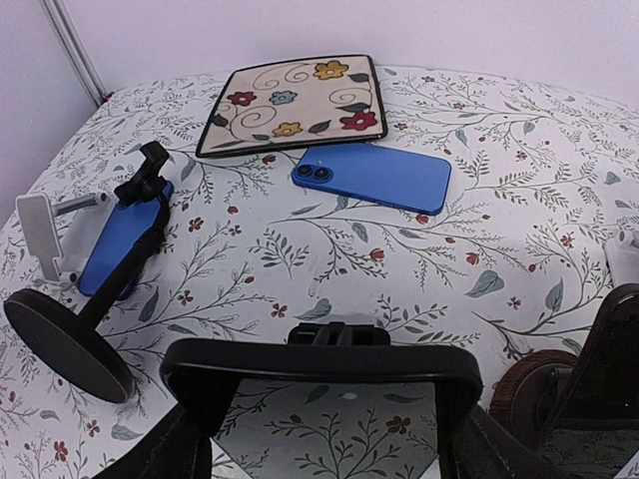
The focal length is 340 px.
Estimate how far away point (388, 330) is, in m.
0.229
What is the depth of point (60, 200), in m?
0.385
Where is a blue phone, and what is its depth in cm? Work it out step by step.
Location: (395, 179)
Endpoints: (302, 158), (447, 189)
Span in pixels = √((447 − 302)² + (189 − 158)²) = 148 px
Physical span ≈ 14.4 cm
Depth = focal length × physical span / span in pixels = 340 × 14.4 / 148 = 33.1 cm
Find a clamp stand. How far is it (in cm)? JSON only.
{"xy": [63, 338], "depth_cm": 15.7}
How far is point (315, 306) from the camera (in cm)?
24.7
